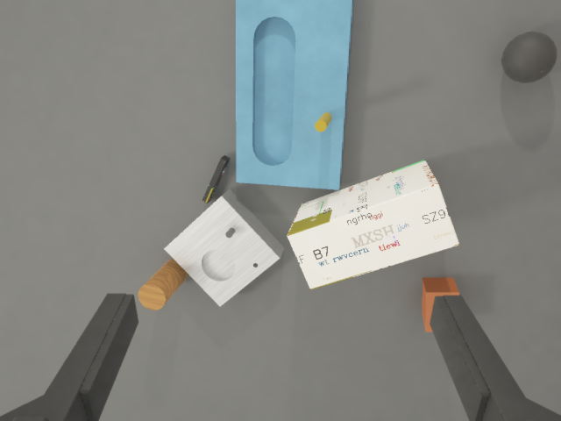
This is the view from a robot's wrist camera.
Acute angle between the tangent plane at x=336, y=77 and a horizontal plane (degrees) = 0
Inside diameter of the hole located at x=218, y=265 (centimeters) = 4
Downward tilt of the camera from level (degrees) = 70
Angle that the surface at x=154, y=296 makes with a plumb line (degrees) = 90
